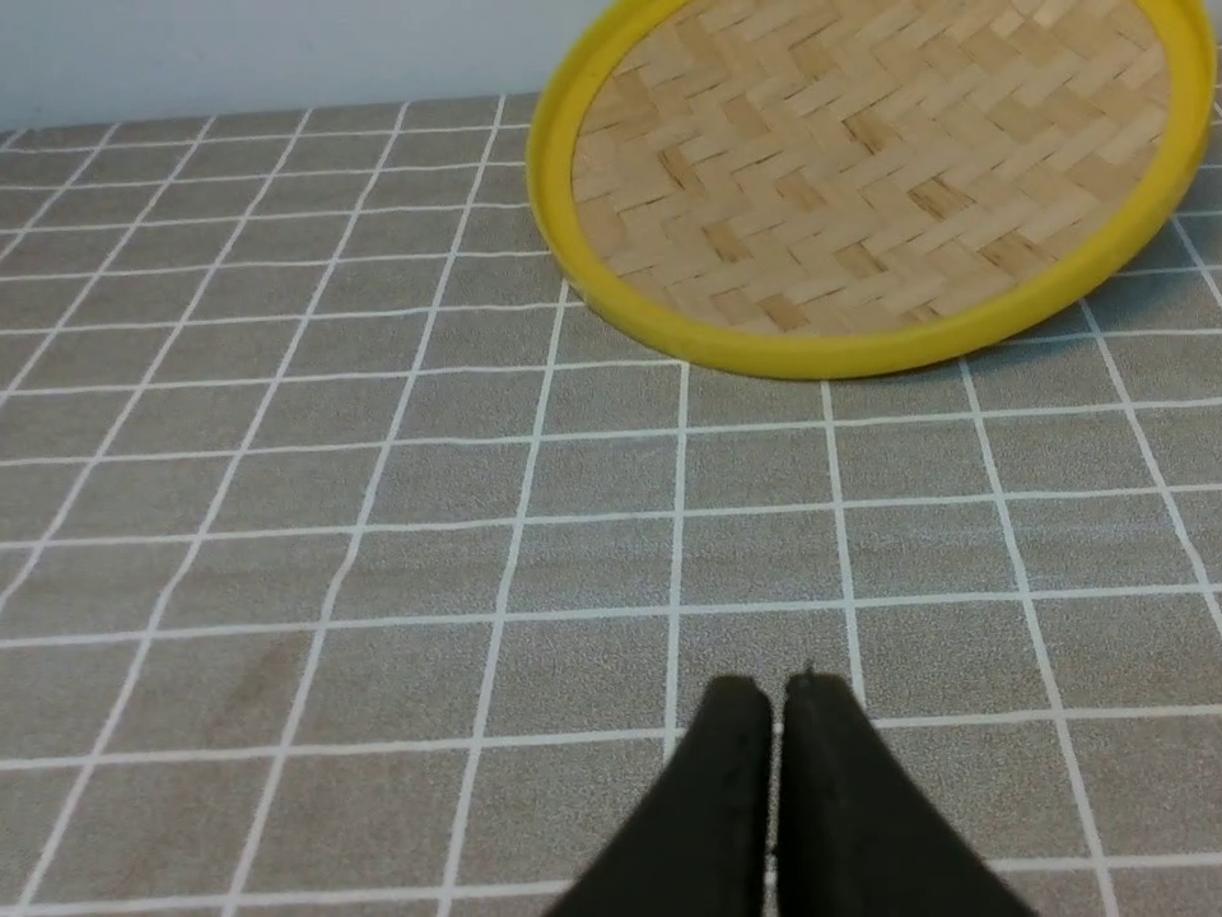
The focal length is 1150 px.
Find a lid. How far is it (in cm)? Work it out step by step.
Pixel: (872, 166)
Edge pixels: (528, 190), (1186, 190)
Size in the image = 1186 - 528 = 658 px
True size: about 24.2 cm
Depth = focal length * true size / size in the image = 1150 * 24.2 / 658 = 42.3 cm
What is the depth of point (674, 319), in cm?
39.9
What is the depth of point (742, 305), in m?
0.409
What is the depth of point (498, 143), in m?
0.535
